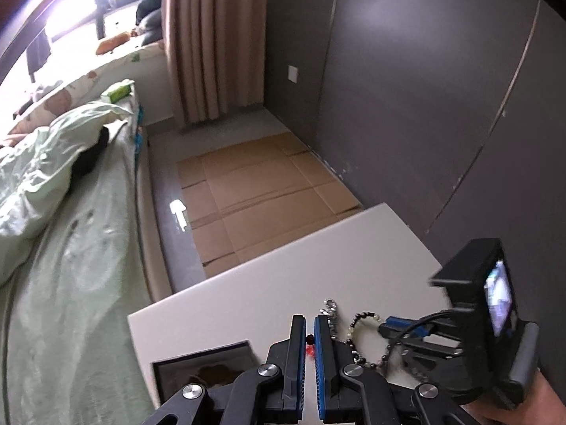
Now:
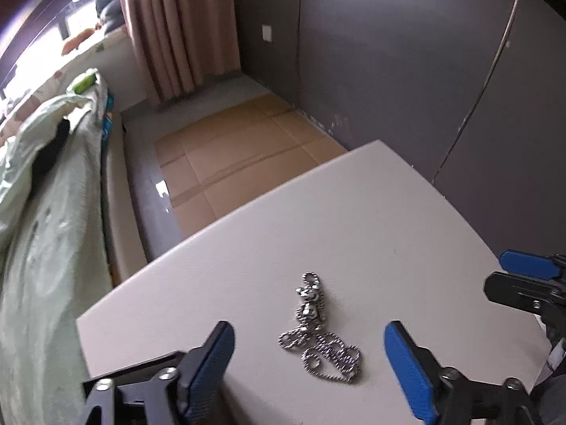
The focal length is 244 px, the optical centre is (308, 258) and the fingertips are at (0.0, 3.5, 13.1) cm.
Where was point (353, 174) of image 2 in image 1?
[362, 235]
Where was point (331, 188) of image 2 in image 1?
[343, 246]
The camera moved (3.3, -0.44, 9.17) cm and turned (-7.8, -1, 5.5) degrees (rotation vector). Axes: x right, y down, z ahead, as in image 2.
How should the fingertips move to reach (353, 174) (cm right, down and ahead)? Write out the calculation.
In image 1: (362, 235)
Lens distortion: too large to triangulate
Depth ≈ 25.9 cm
Right of the camera ≈ 5.2 cm
Down from the camera ≈ -9.5 cm
From the fingertips = (right, down, depth) - fingertips = (5.2, -9.5, 25.9) - (0.0, 3.5, 13.1) = (5.2, -13.0, 12.8) cm
Would the fingertips close on that exact spot? no
